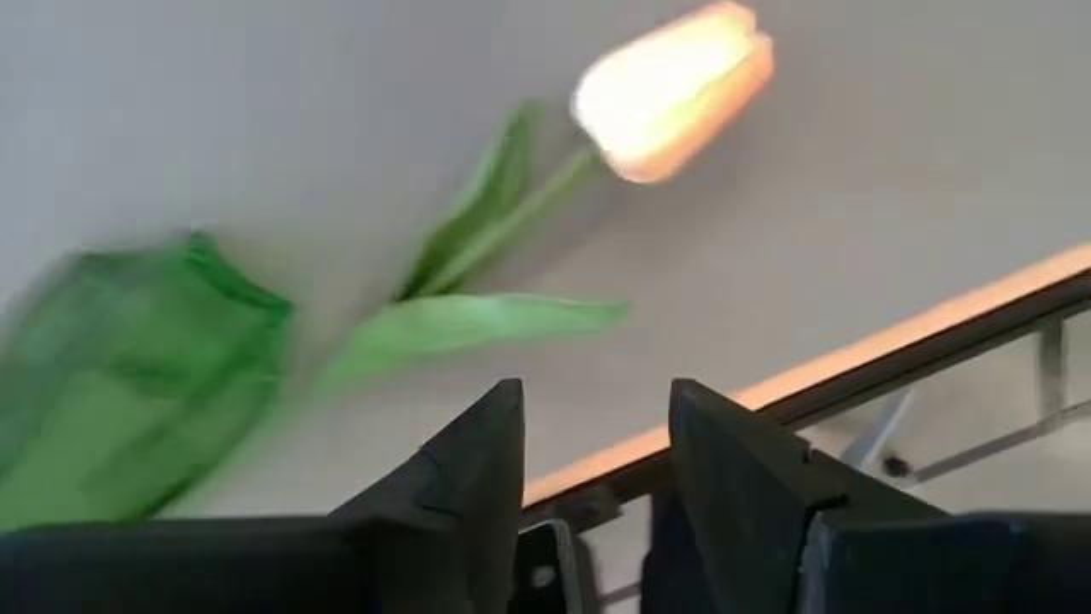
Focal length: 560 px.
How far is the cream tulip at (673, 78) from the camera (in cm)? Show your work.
Actual size ≈ 3.2 cm
Opposite edges: (641, 35), (715, 135)
Size in the image = √((715 - 641)² + (135 - 35)²) = 124 px
Depth = focal length · actual size / size in the image = 560 · 3.2 / 124 = 14.5 cm
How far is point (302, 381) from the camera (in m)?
0.192
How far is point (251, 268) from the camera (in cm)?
16.7
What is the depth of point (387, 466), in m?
0.220
